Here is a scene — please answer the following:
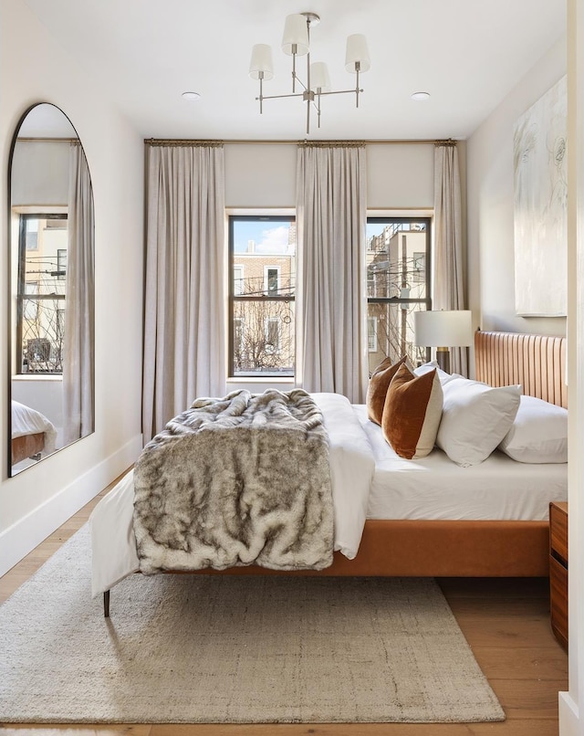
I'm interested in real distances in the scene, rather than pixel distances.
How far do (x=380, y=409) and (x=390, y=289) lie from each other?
242cm

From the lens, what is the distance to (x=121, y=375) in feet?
14.9

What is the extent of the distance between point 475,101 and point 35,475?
384cm

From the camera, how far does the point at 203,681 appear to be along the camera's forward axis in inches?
71.4

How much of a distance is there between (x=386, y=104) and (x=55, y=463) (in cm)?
333

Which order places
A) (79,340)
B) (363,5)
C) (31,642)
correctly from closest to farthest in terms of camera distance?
(31,642)
(363,5)
(79,340)

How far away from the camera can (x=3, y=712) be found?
1679 mm

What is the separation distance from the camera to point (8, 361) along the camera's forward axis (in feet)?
9.11

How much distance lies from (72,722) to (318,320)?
3.79m

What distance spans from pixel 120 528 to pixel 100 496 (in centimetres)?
194

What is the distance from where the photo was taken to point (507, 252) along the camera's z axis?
13.3 feet

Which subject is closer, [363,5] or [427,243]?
[363,5]

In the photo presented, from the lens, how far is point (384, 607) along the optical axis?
230cm

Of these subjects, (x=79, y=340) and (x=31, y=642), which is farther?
(x=79, y=340)

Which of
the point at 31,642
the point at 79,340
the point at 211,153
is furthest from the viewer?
the point at 211,153

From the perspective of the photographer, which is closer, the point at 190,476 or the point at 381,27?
the point at 190,476

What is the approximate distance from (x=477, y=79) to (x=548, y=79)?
57 cm

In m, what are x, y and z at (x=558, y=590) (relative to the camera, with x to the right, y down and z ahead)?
(0.91, 0.76, 2.00)

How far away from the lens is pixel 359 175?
5.02m

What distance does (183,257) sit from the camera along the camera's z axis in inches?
199

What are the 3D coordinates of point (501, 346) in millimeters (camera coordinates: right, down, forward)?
(1379, -141, 3840)

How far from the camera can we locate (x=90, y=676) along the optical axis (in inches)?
72.7

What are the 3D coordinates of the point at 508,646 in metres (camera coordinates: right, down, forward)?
(0.75, 0.97, 2.03)
